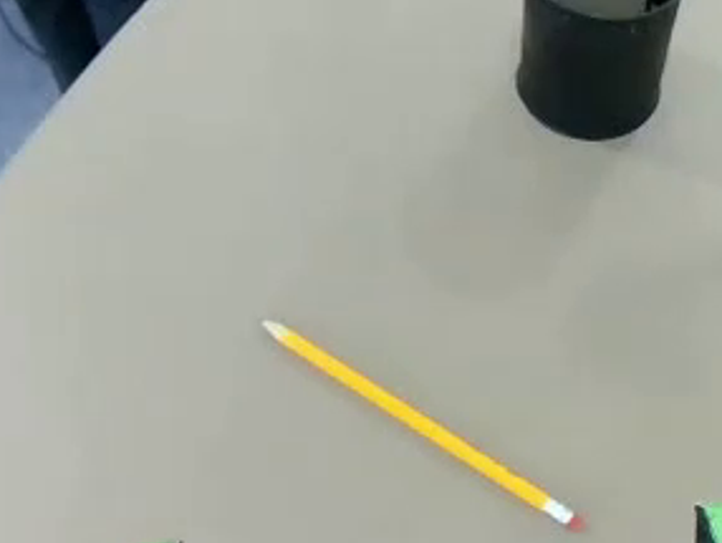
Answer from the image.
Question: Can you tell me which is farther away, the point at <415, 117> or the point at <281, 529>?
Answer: The point at <415, 117>

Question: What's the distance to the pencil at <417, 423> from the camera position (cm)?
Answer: 42.5cm

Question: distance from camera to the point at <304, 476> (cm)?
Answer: 42.3cm

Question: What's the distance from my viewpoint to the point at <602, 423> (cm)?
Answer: 41.8cm

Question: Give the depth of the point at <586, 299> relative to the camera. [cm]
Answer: 44.7cm

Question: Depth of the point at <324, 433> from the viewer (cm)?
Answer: 43.2cm

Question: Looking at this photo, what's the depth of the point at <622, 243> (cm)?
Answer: 45.8cm

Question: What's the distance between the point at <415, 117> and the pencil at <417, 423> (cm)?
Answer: 17.7cm

